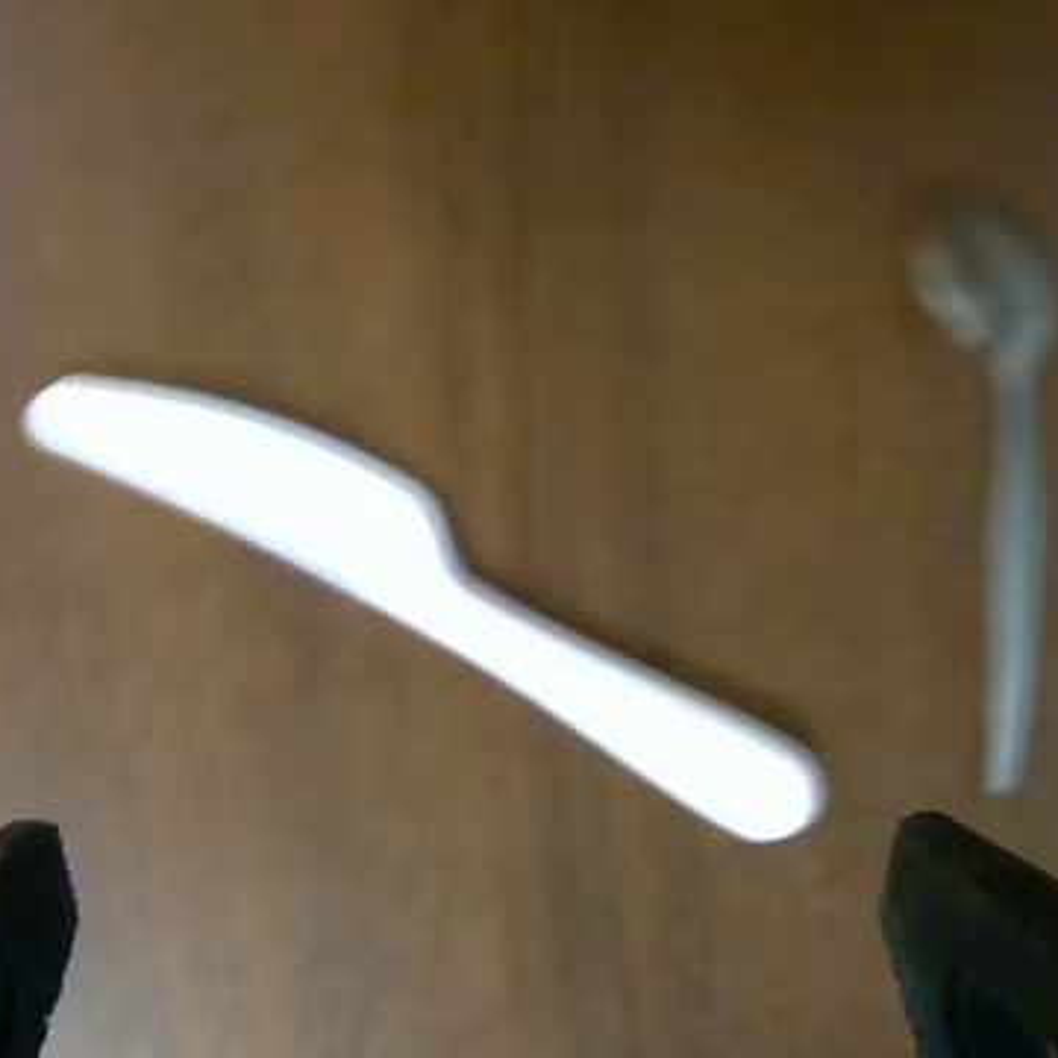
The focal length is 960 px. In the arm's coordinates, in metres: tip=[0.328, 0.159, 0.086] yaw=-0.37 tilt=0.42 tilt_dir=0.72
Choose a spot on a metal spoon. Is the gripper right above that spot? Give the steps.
Metal spoon: pixel (983, 263)
Going straight down, the gripper lands at: (381, 660)
Gap right in the picture ≈ 0.131 m
Gap up in the picture ≈ 0.084 m
Picture right, in the arm's axes = (cos(yaw), sin(yaw)) = (cos(-0.37), sin(-0.37)) = (0.932, -0.362)
Picture up, in the arm's axes = (-sin(yaw), cos(yaw)) = (0.362, 0.932)
Move = gap right × picture right + gap up × picture up = 0.131 × (0.932, -0.362) + 0.084 × (0.362, 0.932) = (0.152, 0.031) m
Target = tip + move = (0.328, 0.159) + (0.152, 0.031) = (0.480, 0.190) m
Distance to move = √(0.152² + 0.031²) = 0.155 m
Lined up (within 0.02 m)? 0.155 ≥ 0.02, so no
